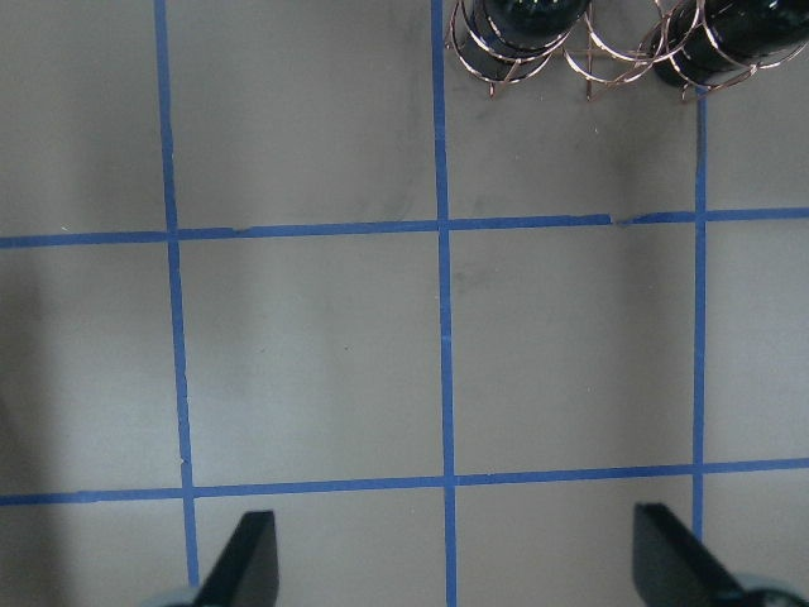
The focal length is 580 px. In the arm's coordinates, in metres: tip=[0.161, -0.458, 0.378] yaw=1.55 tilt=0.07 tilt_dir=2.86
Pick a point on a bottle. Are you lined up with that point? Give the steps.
Bottle: at (751, 30)
Going straight down, the gripper lands at: (415, 354)
Gap right in the picture ≈ 0.220 m
Gap up in the picture ≈ 0.229 m
Picture right, in the arm's axes = (cos(yaw), sin(yaw)) = (cos(1.55), sin(1.55)) = (0.021, 1.000)
Picture up, in the arm's axes = (-sin(yaw), cos(yaw)) = (-1.000, 0.021)
Move = gap right × picture right + gap up × picture up = 0.220 × (0.021, 1.000) + 0.229 × (-1.000, 0.021) = (-0.224, 0.225) m
Target = tip + move = (0.161, -0.458) + (-0.224, 0.225) = (-0.063, -0.233) m
Length of the move = √((-0.224)² + 0.225²) = 0.317 m
Lined up (within 0.02 m)? 0.317 ≥ 0.02, so no
